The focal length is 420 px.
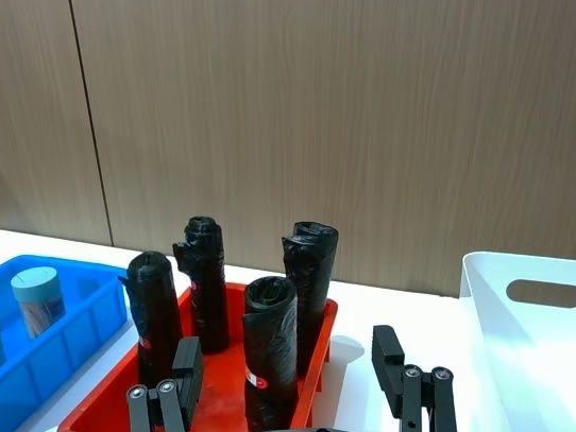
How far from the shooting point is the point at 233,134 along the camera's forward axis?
613mm

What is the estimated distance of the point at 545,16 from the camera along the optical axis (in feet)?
1.501

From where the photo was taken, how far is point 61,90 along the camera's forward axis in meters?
0.669

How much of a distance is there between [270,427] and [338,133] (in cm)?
37.5

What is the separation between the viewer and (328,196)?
60.7 cm

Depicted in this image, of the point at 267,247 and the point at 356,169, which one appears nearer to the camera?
the point at 356,169

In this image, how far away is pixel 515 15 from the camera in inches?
18.28

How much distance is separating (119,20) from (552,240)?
2.192 feet

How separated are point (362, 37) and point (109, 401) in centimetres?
48.1

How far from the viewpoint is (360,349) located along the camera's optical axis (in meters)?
0.503

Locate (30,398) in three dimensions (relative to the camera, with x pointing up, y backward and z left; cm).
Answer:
(-17.8, -39.8, 25.1)

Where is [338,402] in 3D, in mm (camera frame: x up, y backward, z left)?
(-190, -426, -51)

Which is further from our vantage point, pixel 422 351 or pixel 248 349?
pixel 422 351

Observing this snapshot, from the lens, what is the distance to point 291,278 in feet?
1.408

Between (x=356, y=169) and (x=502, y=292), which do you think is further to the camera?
(x=356, y=169)

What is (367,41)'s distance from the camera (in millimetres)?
518

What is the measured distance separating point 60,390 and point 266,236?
342 millimetres

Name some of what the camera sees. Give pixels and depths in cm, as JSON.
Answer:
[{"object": "white box", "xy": [545, 381], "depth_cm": 45.3}, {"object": "blue box", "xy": [56, 377], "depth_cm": 43.1}]
